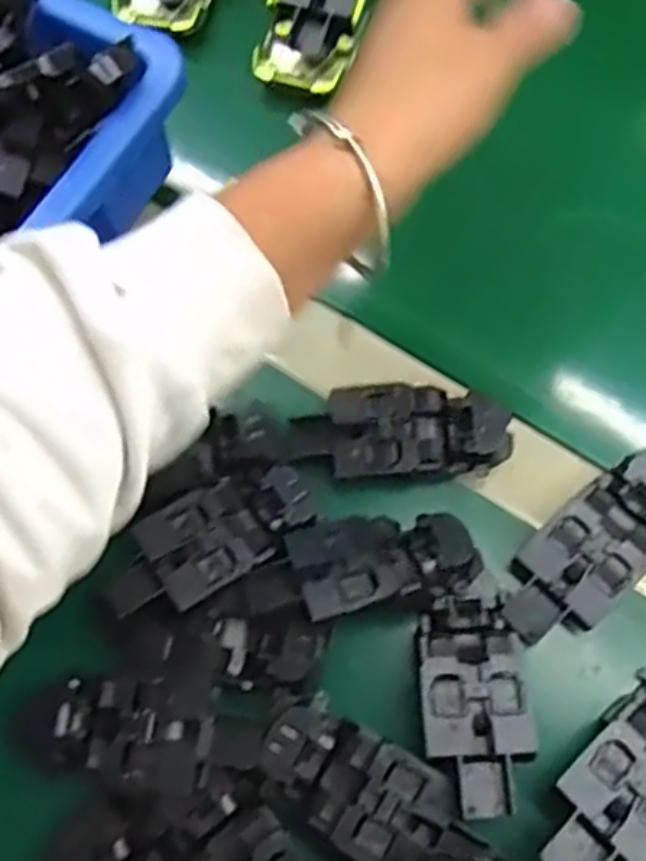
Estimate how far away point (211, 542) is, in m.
0.359
